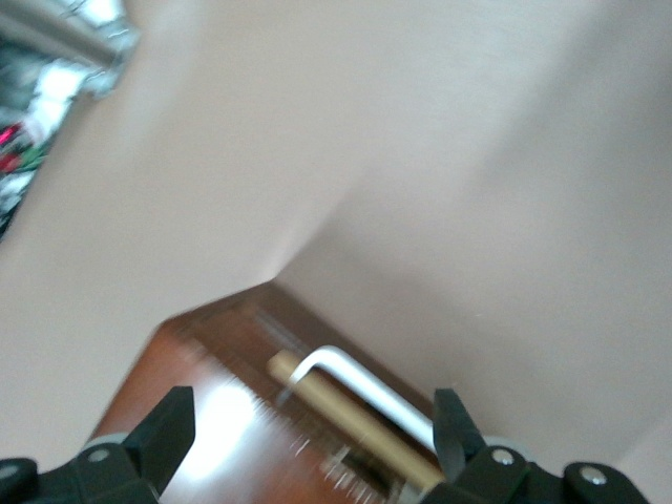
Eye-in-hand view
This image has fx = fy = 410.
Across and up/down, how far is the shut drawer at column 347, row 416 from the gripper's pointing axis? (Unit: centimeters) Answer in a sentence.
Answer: To center the shut drawer at column 347, row 416 on the tool axis, the gripper moves 1.6 cm right and 6.7 cm down.
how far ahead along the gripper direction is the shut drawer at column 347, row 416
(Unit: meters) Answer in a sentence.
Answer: The shut drawer at column 347, row 416 lies ahead of the gripper tips, along the gripper axis, by 0.129 m.
